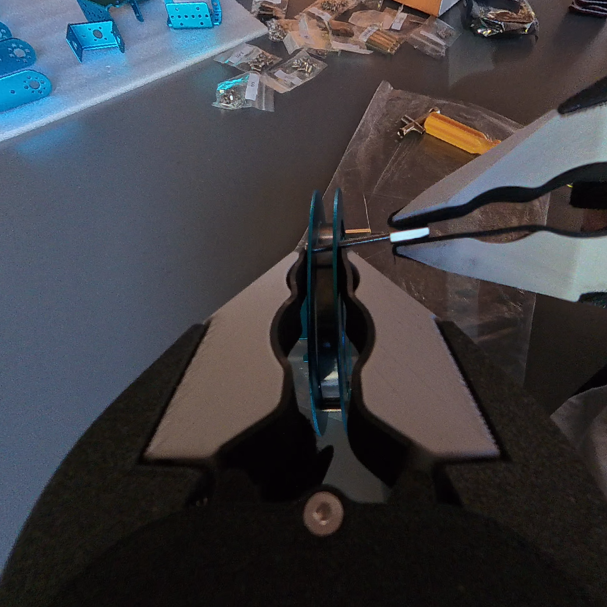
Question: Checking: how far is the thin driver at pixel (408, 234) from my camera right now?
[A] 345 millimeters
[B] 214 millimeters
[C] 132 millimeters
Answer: [C]

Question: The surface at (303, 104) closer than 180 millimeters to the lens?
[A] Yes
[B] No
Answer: [B]

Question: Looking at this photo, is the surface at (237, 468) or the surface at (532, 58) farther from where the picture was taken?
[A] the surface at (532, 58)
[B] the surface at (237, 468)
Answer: [A]

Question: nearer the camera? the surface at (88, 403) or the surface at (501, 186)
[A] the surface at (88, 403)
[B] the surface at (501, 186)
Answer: [B]

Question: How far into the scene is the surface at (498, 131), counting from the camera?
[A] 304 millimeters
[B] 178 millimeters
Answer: [A]

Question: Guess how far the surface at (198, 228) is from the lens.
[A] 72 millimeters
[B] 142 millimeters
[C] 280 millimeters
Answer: [C]

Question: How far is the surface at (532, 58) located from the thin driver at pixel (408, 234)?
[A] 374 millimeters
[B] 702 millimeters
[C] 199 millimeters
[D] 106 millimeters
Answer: [A]

